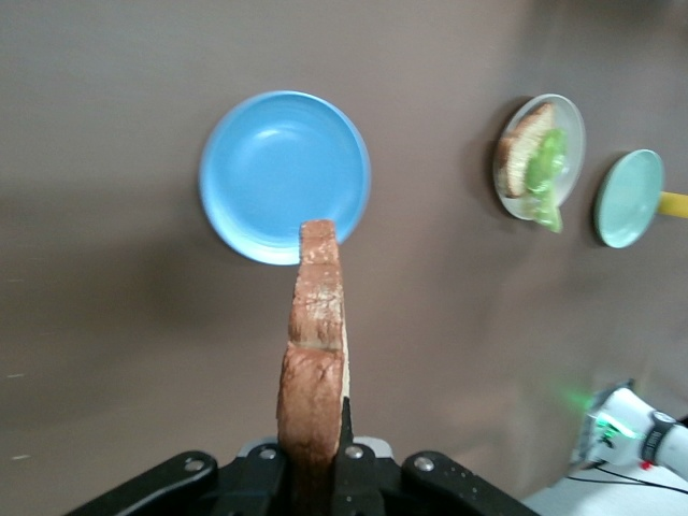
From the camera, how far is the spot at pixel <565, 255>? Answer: 0.817 m.
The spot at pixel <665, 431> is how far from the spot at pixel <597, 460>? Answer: 0.256 m.
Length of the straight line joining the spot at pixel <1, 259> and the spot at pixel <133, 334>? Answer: 0.144 m.
